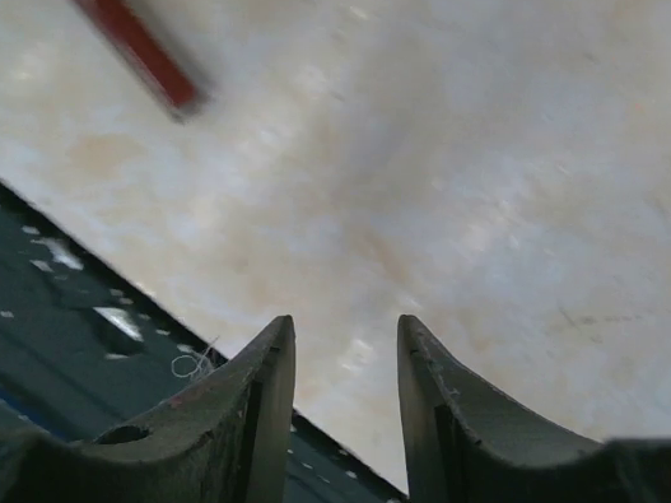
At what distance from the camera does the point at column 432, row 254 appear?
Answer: I'd say 178 millimeters.
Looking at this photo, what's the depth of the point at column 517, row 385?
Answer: Roughly 191 millimeters from the viewpoint.
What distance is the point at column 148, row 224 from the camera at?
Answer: About 183 millimeters.
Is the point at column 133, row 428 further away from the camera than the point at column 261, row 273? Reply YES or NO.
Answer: NO
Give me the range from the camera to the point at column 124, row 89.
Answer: I'd estimate 169 millimeters.
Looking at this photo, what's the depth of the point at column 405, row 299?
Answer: 184 millimeters.
